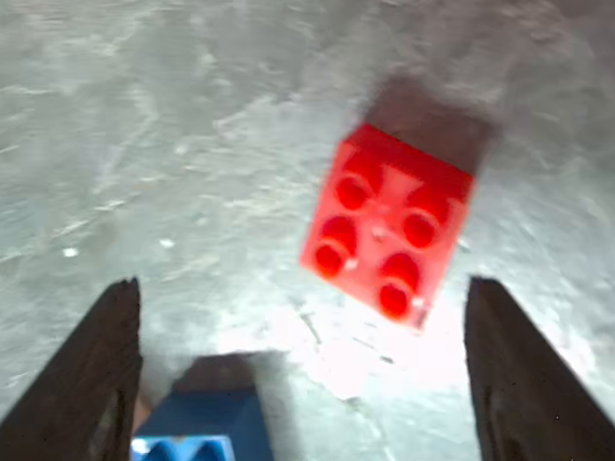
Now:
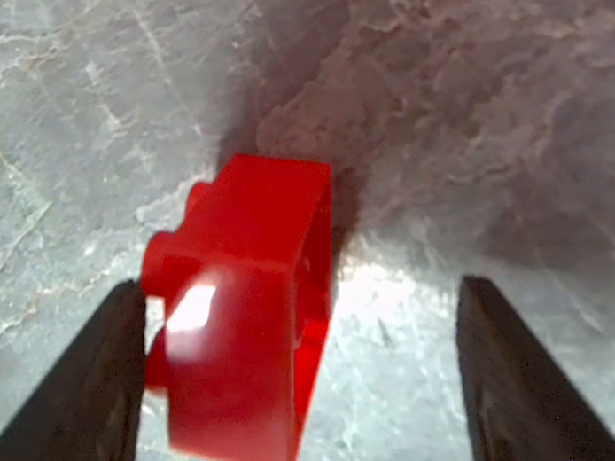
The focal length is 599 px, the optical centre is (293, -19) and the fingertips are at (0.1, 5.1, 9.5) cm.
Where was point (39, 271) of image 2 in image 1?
[143, 164]
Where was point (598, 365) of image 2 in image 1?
[531, 264]
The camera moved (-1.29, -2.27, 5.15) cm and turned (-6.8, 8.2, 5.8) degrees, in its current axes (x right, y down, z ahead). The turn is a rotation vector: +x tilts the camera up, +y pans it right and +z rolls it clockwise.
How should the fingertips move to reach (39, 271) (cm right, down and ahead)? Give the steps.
In image 1: (143, 164)
Lens distortion: small
Corrected for the turn = (143, 164) rotated by (6.8, -8.2, -5.8) degrees = (71, 114)
Shift in y = 114 − 271 = -157 px
Pixels from centre = 114 − (-19) = 133 px
Depth = (focal length × move down − pixels from centre × move ahead) / shift = (599 × (-2.27) − 133 × 5.15) / (-157) = (-1359.73 − 684.95) / (-157) = -2044.68 / (-157) = 13.0 cm
Right of the camera ≈ -5.5 cm
Down from the camera ≈ 5.9 cm
From the fingertips = (right, down, depth) − fingertips = (-5.5, 5.9, 13.0) − (0.1, 5.1, 9.5) = (-5.6, 0.8, 3.5) cm
Between the fingers? no
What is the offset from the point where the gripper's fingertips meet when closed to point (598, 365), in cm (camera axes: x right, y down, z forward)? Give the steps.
In image 1: (531, 264)
Lens distortion: small
Corrected for the turn = (531, 264) rotated by (6.8, -8.2, -5.8) degrees = (450, 152)
Shift in y = 152 − 365 = -213 px
Pixels from centre = 152 − (-19) = 171 px
Depth = (focal length × move down − pixels from centre × move ahead) / shift = (599 × (-2.27) − 171 × 5.15) / (-213) = (-1359.73 − 880.65) / (-213) = -2240.38 / (-213) = 10.5 cm
Right of the camera ≈ 5.4 cm
Down from the camera ≈ 6.3 cm
From the fingertips = (right, down, depth) − fingertips = (5.4, 6.3, 10.5) − (0.1, 5.1, 9.5) = (5.3, 1.2, 1.0) cm
Between the fingers? no
